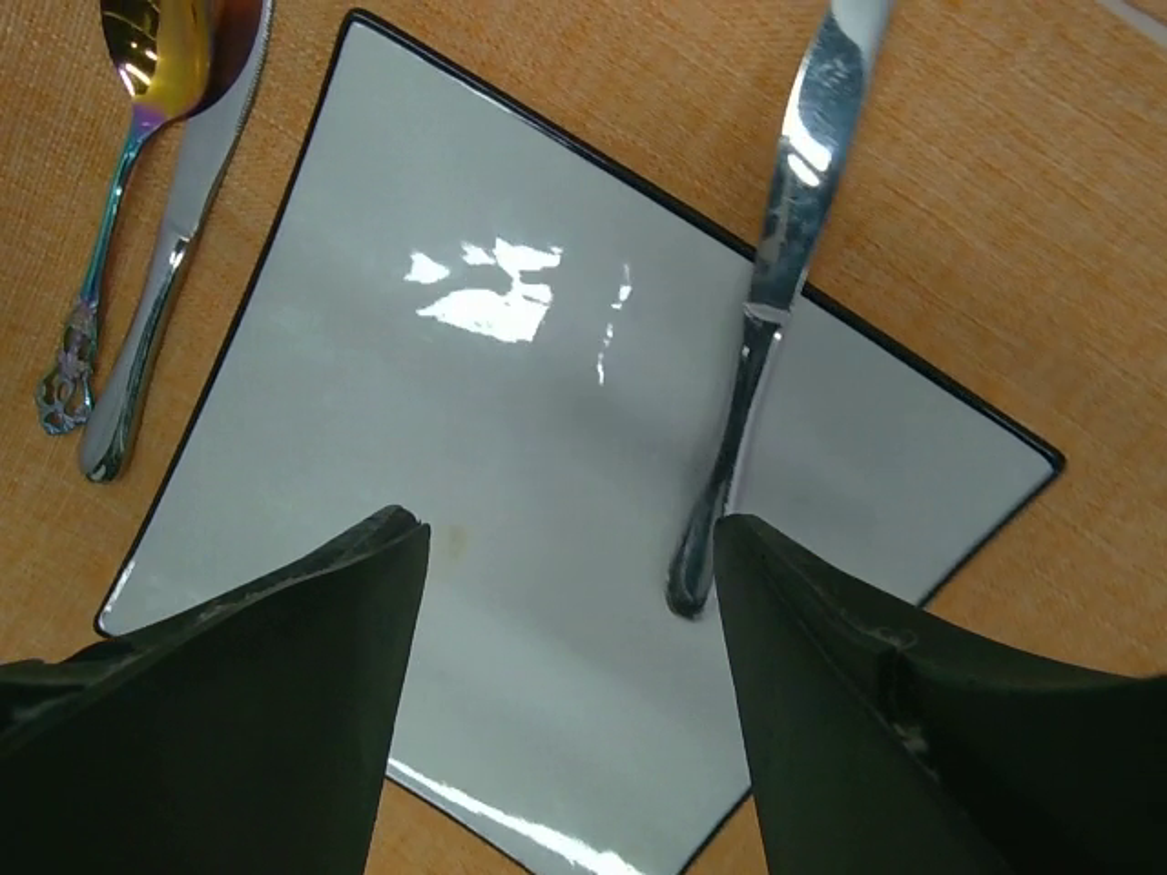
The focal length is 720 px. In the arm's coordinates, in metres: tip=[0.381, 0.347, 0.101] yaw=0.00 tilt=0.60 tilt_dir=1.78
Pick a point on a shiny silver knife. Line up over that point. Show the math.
Shiny silver knife: pixel (832, 81)
Spot straight below the gripper: (601, 432)
Error right in the picture ≈ 0.055 m
Error up in the picture ≈ 0.093 m
Picture right, in the arm's axes = (cos(yaw), sin(yaw)) = (cos(0.00), sin(0.00)) = (1.000, 0.000)
Picture up, in the arm's axes = (-sin(yaw), cos(yaw)) = (0.000, 1.000)
Move = error right × picture right + error up × picture up = 0.055 × (1.000, 0.000) + 0.093 × (0.000, 1.000) = (0.055, 0.093) m
Target = tip + move = (0.381, 0.347) + (0.055, 0.093) = (0.436, 0.440) m
Length of the move = √(0.055² + 0.093²) = 0.108 m
Lined up before moving (within 0.02 m)? 0.108 ≥ 0.02, so no
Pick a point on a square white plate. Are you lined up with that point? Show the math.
Square white plate: pixel (487, 329)
Spot straight below the gripper: (601, 432)
Error right in the picture ≈ -0.034 m
Error up in the picture ≈ 0.030 m
Picture right, in the arm's axes = (cos(yaw), sin(yaw)) = (cos(0.00), sin(0.00)) = (1.000, 0.000)
Picture up, in the arm's axes = (-sin(yaw), cos(yaw)) = (0.000, 1.000)
Move = error right × picture right + error up × picture up = -0.034 × (1.000, 0.000) + 0.030 × (0.000, 1.000) = (-0.034, 0.030) m
Target = tip + move = (0.381, 0.347) + (-0.034, 0.030) = (0.347, 0.377) m
Length of the move = √((-0.034)² + 0.030²) = 0.045 m
Lined up (within 0.02 m)? 0.045 ≥ 0.02, so no
